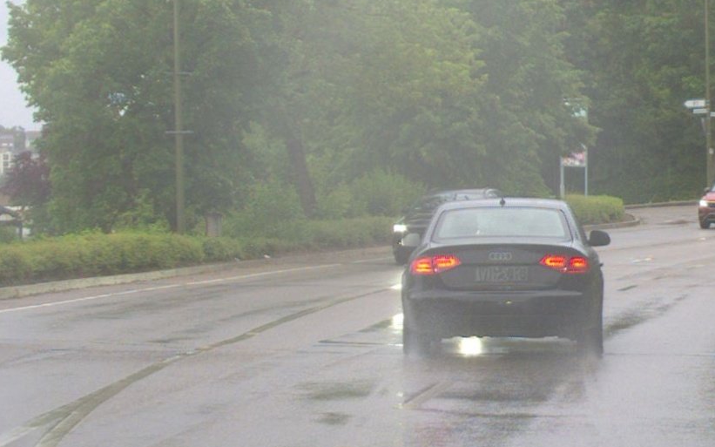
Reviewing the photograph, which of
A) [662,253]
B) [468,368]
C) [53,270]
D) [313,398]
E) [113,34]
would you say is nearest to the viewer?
[313,398]

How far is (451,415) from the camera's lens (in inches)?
983

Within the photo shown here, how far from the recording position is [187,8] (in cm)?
5800

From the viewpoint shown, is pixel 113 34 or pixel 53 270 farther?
pixel 113 34

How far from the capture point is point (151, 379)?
70.1 ft

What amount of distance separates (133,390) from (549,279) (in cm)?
554

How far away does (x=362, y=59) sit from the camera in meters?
64.1

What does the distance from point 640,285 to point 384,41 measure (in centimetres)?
3809

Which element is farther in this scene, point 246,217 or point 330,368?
point 246,217

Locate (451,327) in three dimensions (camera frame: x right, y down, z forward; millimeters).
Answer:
(793, 869, 25096)

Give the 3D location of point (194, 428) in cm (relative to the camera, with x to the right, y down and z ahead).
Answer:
(-94, 117, 1732)

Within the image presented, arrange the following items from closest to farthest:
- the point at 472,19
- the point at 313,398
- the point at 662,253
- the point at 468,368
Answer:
the point at 313,398
the point at 468,368
the point at 662,253
the point at 472,19

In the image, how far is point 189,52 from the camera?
5757cm

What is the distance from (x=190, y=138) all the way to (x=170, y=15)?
3.02m

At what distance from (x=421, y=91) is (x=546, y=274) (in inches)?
1994

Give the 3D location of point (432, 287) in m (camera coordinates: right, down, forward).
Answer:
(0.62, 0.53, 24.94)

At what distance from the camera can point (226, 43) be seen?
57.8m

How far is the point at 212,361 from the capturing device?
23.9 m

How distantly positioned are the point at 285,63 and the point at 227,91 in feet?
5.00

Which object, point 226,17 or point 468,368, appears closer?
point 468,368

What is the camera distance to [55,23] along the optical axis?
195ft

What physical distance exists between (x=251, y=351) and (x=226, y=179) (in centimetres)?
3363

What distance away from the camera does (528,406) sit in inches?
980
